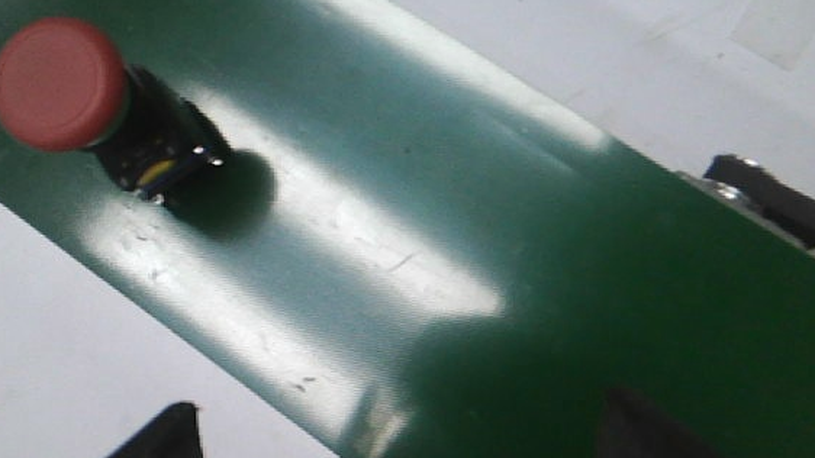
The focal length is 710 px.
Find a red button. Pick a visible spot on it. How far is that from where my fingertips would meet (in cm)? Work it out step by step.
Where the fingertips would meet: at (413, 451), depth ≈ 11.7 cm
Red button: at (57, 77), depth ≈ 17.4 cm
Forward = object depth - fingertip depth = 17.4 - 11.7 = 5.7 cm
Right of the fingertips ≈ -8.5 cm
Down from the fingertips ≈ -7.5 cm
Straight-line distance = √(forward² + right² + down²) = √(5.7² + (-8.5)² + (-7.5)²) = 12.7 cm
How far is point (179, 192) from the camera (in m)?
0.26
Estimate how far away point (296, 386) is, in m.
0.25
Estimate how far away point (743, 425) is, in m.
0.23
